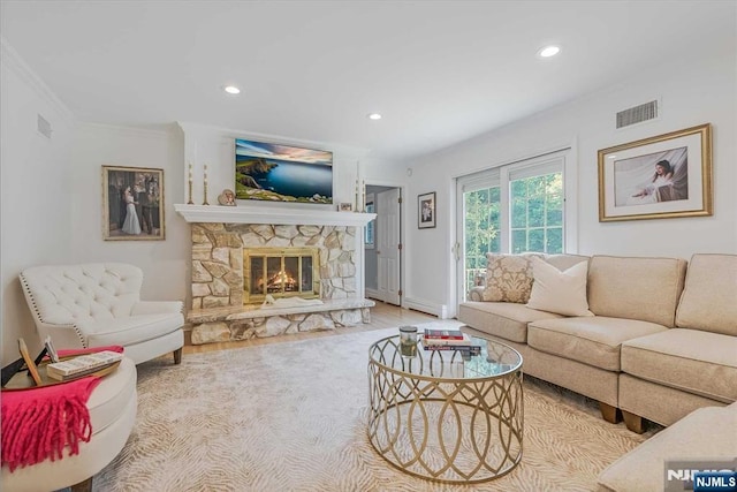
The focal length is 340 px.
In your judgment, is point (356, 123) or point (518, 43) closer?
point (518, 43)

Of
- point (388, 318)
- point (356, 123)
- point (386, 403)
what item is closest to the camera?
point (386, 403)

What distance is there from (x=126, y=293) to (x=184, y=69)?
1.94 meters

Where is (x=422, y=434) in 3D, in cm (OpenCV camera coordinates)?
(30, 104, 189)

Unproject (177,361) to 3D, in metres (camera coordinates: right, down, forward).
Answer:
(-1.65, 1.00, 2.97)

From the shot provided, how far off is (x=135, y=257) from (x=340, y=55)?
10.7 feet

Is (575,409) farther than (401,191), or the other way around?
(401,191)

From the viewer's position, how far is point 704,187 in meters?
2.37

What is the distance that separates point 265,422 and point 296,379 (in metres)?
0.65

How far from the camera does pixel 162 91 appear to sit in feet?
9.77

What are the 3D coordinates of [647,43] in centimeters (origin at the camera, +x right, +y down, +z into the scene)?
(186, -135, 228)

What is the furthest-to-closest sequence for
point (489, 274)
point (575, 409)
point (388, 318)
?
point (388, 318) > point (489, 274) > point (575, 409)

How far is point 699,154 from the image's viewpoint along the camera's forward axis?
2.40 m

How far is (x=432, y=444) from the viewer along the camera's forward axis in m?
1.79

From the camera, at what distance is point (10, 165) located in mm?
2422

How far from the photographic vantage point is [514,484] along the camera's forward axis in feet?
4.86

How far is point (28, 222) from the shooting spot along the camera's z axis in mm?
2688

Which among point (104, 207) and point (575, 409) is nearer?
point (575, 409)

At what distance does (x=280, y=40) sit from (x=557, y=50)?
1.87 metres

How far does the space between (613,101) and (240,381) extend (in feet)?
12.5

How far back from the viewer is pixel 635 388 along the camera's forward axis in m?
1.84

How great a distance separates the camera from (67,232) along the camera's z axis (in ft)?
11.7

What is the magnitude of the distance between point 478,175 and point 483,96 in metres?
1.45
